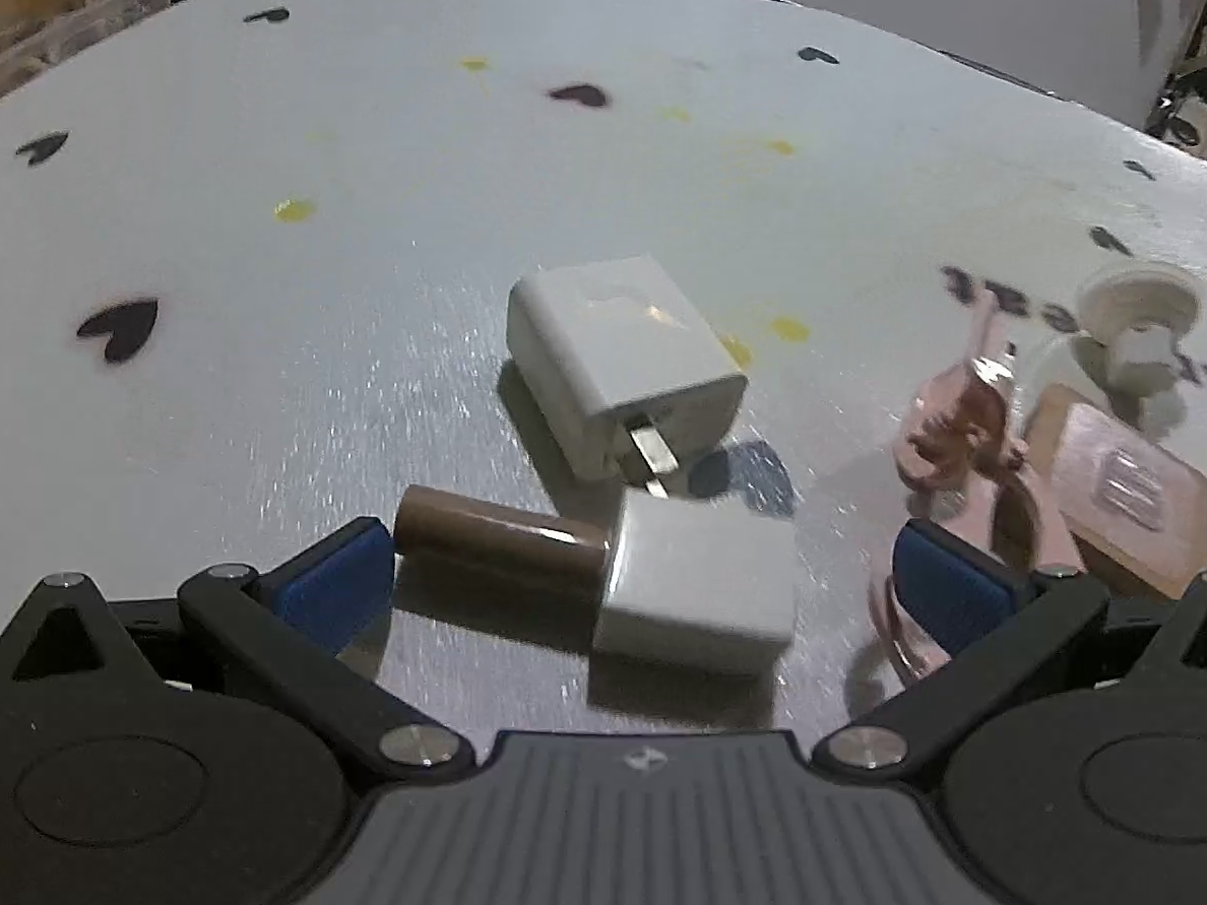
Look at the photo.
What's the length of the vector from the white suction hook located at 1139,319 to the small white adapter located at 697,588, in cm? Approx. 20.9 cm
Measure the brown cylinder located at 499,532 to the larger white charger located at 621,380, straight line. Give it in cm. Approx. 4.7 cm
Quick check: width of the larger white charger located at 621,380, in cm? Approx. 4.8 cm
